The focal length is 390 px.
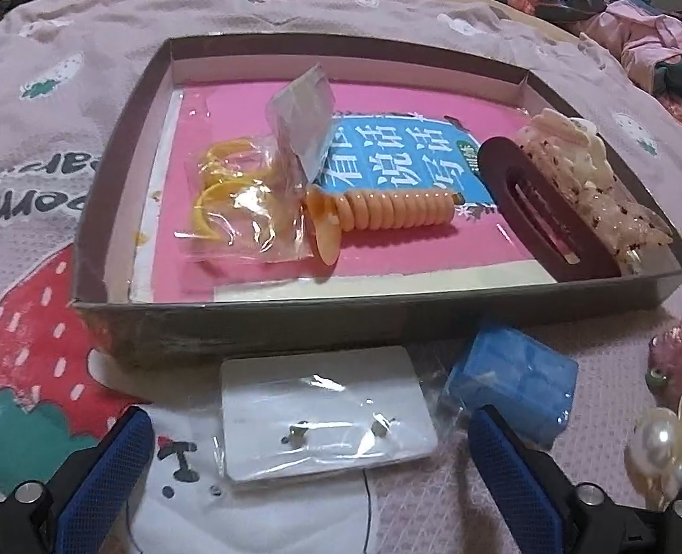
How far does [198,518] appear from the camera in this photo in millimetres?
92

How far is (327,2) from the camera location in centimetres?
40.8

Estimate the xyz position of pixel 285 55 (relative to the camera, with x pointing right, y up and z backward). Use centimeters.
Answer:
(-3.7, 16.3, -25.3)

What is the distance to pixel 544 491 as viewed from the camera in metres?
0.069

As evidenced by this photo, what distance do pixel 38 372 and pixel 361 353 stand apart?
4.66 inches

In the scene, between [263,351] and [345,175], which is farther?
[345,175]

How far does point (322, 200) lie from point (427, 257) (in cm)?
5.4

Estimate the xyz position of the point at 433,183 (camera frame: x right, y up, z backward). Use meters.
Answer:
(0.051, 0.052, -0.208)

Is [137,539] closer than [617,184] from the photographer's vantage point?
Yes

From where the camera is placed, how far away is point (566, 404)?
109mm

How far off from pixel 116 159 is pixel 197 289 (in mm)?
68

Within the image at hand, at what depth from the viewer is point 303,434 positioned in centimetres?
10.8

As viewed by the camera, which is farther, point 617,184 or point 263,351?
point 617,184

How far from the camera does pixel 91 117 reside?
0.197 metres

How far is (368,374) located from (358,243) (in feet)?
0.219

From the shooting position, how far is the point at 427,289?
0.161 metres

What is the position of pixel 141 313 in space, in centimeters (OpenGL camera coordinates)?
(-5.4, -0.9, -9.6)

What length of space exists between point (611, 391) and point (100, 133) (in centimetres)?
30.1

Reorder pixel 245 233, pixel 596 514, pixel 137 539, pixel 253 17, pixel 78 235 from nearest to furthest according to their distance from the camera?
pixel 596 514
pixel 137 539
pixel 78 235
pixel 245 233
pixel 253 17

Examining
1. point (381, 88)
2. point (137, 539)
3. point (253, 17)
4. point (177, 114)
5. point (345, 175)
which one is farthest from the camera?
point (253, 17)

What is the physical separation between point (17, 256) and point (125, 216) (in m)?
0.062

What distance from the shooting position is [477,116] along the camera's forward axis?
10.91 inches

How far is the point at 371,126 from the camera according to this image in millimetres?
231
